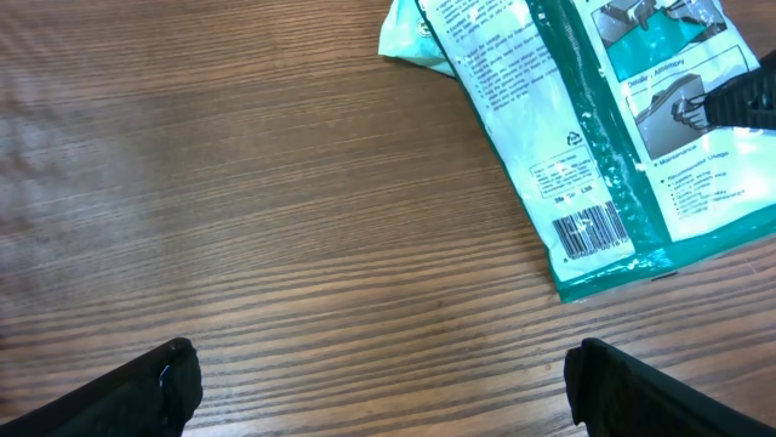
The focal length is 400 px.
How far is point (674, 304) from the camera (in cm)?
28.7
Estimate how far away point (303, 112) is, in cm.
25.6
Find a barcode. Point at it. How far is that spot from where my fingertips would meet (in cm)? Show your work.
Where the fingertips would meet: at (385, 359), depth ≈ 9.5 cm
Barcode: at (592, 228), depth ≈ 23.6 cm
Forward = object depth - fingertip depth = 23.6 - 9.5 = 14.1 cm
Right of the fingertips ≈ 12.3 cm
Down from the fingertips ≈ -2.8 cm
Straight-line distance = √(forward² + right² + down²) = √(14.1² + 12.3² + (-2.8)²) = 18.9 cm
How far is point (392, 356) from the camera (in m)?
0.256
